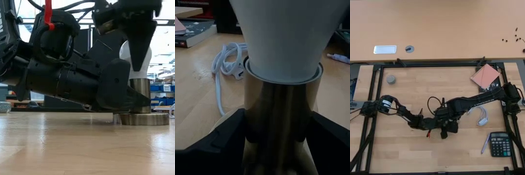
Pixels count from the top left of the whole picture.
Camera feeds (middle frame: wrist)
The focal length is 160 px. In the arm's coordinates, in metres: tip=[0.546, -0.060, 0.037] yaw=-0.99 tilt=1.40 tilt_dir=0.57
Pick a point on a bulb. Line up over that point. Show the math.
Bulb: pixel (283, 33)
Where the gripper would land: (270, 148)
Gap right in the picture ≈ -0.005 m, after correcting for the viewing angle (in raw pixels, the point is right of the landing spot)
Gap up in the picture ≈ -0.024 m, after correcting for the viewing angle (in raw pixels, the point is above the landing spot)
Picture right, in the arm's axes = (cos(yaw), sin(yaw)) = (cos(-0.99), sin(-0.99)) = (0.549, -0.836)
Picture up, in the arm's axes = (-sin(yaw), cos(yaw)) = (0.836, 0.549)
Move = gap right × picture right + gap up × picture up = -0.005 × (0.549, -0.836) + (-0.024) × (0.836, 0.549) = (-0.023, -0.009) m
Target = tip + move = (0.546, -0.060) + (-0.023, -0.009) = (0.523, -0.069) m
Distance to move = √((-0.023)² + (-0.009)²) = 0.025 m
Already lined up (within 0.02 m)? 0.025 ≥ 0.02, so no
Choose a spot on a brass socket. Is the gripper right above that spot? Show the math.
Brass socket: pixel (280, 121)
Where the gripper would land: (270, 148)
Gap right in the picture ≈ -0.001 m
Gap up in the picture ≈ -0.024 m, after correcting for the viewing angle (in raw pixels, the point is above the landing spot)
Picture right, in the arm's axes = (cos(yaw), sin(yaw)) = (cos(-0.99), sin(-0.99)) = (0.549, -0.836)
Picture up, in the arm's axes = (-sin(yaw), cos(yaw)) = (0.836, 0.549)
Move = gap right × picture right + gap up × picture up = -0.001 × (0.549, -0.836) + (-0.024) × (0.836, 0.549) = (-0.021, -0.012) m
Target = tip + move = (0.546, -0.060) + (-0.021, -0.012) = (0.525, -0.072) m
Distance to move = √((-0.021)² + (-0.012)²) = 0.024 m
Lined up (within 0.02 m)? 0.024 ≥ 0.02, so no
